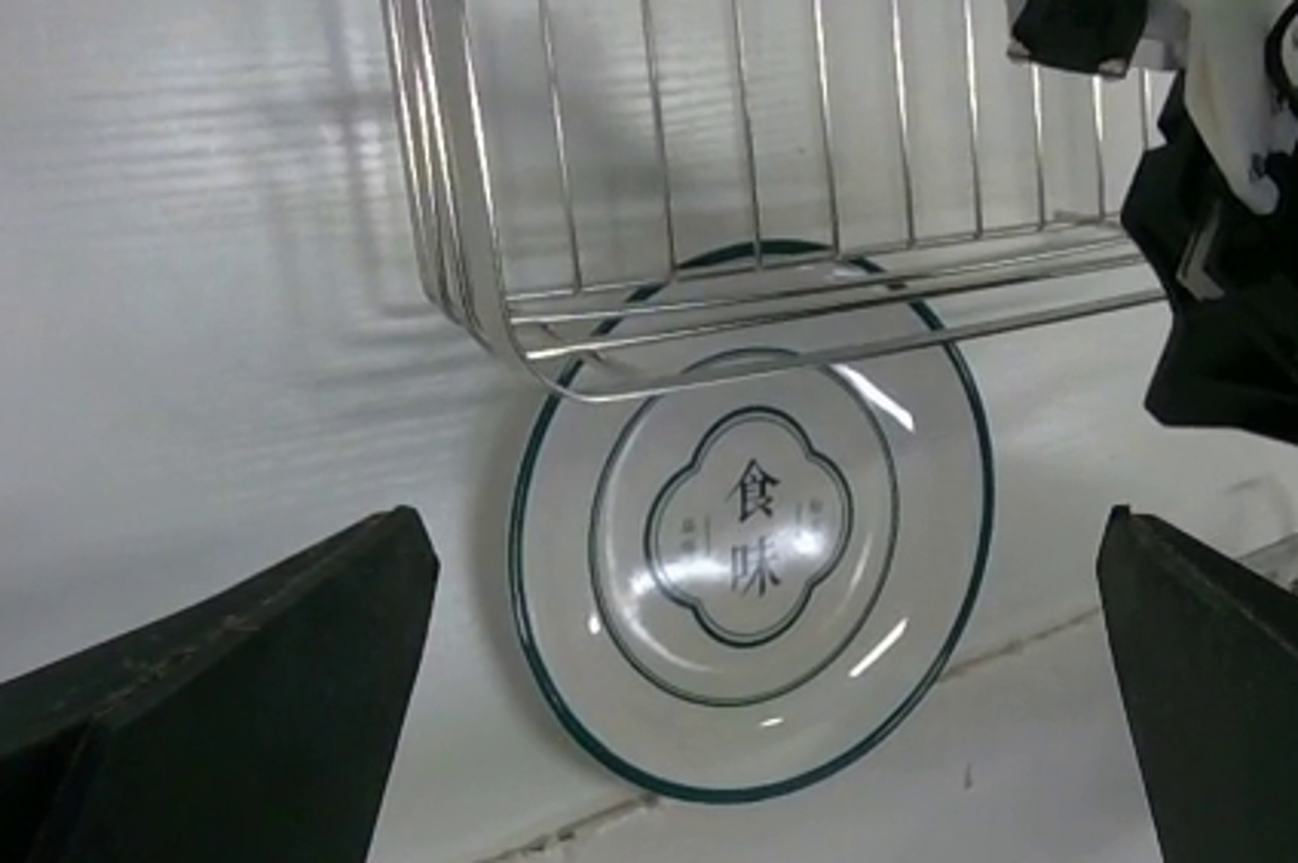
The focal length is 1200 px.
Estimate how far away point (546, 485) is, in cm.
34.8
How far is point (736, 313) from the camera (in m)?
0.383
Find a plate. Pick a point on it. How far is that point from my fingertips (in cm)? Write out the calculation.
Where the fingertips would meet: pixel (759, 537), depth ≈ 14.9 cm
Plate: pixel (745, 561), depth ≈ 39.2 cm
Ahead = object depth − fingertip depth = 39.2 − 14.9 = 24.3 cm
Right of the fingertips ≈ -1.5 cm
Down from the fingertips ≈ 3.8 cm
Straight-line distance = √(ahead² + right² + down²) = √(24.3² + (-1.5)² + 3.8²) = 24.6 cm
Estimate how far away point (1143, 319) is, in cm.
49.8
